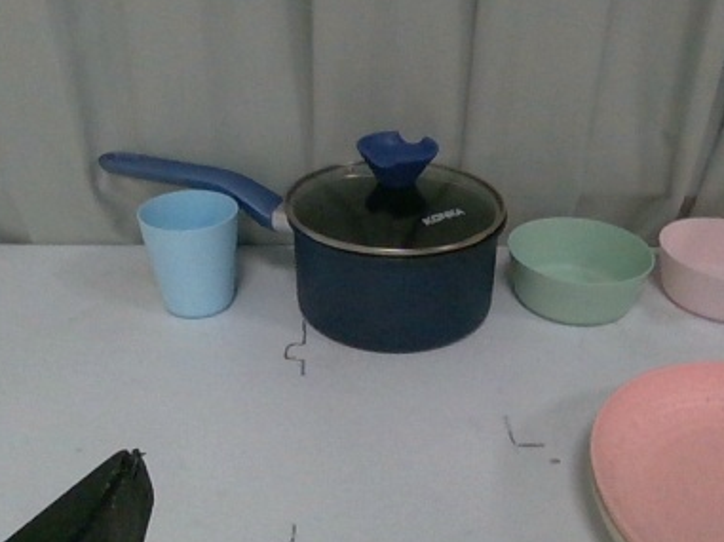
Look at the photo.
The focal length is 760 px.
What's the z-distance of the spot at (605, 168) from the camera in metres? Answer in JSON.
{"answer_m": 0.667}
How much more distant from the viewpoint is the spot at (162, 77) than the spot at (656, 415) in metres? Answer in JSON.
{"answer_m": 0.127}
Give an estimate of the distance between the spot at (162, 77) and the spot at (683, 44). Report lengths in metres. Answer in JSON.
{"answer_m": 0.414}
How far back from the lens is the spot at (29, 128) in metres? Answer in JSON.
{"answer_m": 0.622}
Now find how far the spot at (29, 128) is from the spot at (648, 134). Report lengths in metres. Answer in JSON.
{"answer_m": 0.518}
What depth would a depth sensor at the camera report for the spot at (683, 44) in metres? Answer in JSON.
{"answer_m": 0.605}
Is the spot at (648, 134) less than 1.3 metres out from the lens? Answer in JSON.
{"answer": true}
